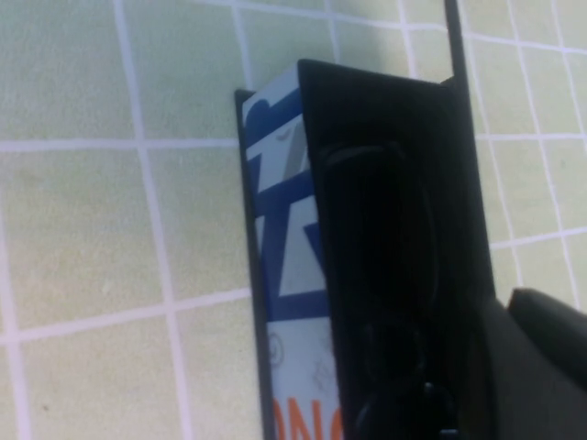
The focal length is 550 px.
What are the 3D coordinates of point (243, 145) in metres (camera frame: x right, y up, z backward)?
(-0.016, 0.029, -0.183)

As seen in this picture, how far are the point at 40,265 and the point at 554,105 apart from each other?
247 millimetres

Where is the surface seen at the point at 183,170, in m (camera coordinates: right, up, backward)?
(-0.033, 0.019, -0.170)

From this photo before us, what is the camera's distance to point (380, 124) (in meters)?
0.174

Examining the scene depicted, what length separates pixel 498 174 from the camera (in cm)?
24.7

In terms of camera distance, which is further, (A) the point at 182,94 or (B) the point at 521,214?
(B) the point at 521,214

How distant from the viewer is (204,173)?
174mm

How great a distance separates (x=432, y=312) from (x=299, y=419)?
5.2cm

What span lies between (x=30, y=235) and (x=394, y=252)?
0.335ft

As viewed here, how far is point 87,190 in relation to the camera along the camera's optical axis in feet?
0.505

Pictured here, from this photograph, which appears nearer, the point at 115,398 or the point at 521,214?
the point at 115,398

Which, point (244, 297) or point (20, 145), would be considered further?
point (244, 297)

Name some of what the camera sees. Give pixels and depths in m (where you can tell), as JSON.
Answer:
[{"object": "glasses", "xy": [376, 303]}, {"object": "case open", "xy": [385, 230], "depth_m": 0.170}]

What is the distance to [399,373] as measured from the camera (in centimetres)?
16.1

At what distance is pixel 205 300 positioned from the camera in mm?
166

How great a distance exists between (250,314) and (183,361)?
0.025 m

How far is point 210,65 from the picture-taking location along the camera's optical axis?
181 millimetres

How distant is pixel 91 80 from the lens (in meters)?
0.160
